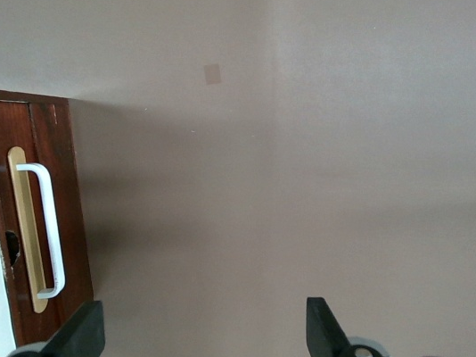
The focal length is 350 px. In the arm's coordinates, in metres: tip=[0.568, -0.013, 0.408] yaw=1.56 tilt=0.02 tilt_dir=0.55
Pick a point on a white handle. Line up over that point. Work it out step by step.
White handle: pixel (38, 168)
Where the gripper would land: (217, 164)
Gap right in the image ≈ -0.207 m
Gap up in the image ≈ 0.021 m
Image right, in the arm's axes = (cos(yaw), sin(yaw)) = (cos(1.56), sin(1.56)) = (0.011, 1.000)
Image up, in the arm's axes = (-sin(yaw), cos(yaw)) = (-1.000, 0.011)
Move = gap right · image right + gap up · image up = -0.207 · (0.011, 1.000) + 0.021 · (-1.000, 0.011) = (-0.023, -0.207) m
New position = tip + move = (0.568, -0.013) + (-0.023, -0.207) = (0.545, -0.220) m
Distance to move = √((-0.023)² + (-0.207)²) = 0.208 m
Lined up before the move (within 0.02 m)? 0.208 ≥ 0.02, so no
